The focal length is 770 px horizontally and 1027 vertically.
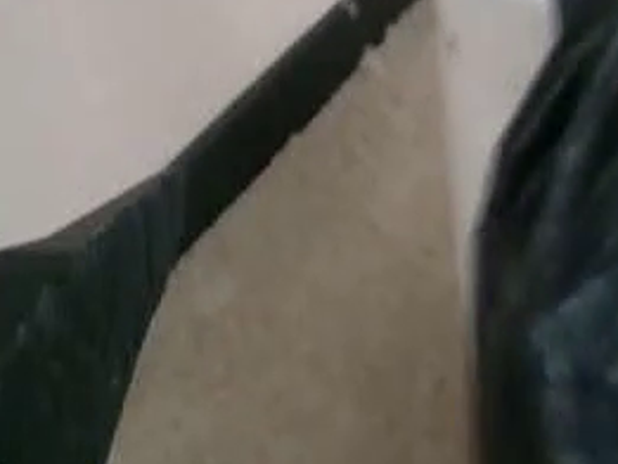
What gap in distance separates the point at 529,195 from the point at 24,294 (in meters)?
0.097

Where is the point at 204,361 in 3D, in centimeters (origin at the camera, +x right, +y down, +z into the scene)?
(-6.4, 6.2, 50.7)

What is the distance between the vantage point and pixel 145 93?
0.512 meters

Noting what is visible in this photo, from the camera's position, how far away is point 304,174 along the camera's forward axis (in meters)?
0.596

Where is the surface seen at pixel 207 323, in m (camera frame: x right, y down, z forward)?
(-0.065, 0.046, 0.526)

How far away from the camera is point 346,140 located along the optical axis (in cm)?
61.4

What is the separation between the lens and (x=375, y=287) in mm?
525

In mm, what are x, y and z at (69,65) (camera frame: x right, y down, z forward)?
(-135, -72, 464)

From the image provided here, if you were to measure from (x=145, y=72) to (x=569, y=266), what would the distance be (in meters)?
0.404

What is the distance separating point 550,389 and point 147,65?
16.06 inches

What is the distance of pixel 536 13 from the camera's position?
0.621 feet

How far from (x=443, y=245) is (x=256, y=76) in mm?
174

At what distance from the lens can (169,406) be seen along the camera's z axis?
0.491 meters

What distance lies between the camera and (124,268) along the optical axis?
109 mm

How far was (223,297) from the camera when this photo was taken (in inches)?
21.15

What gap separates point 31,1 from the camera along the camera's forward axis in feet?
1.429

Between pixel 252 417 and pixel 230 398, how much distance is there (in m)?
0.018

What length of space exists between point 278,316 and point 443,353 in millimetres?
114
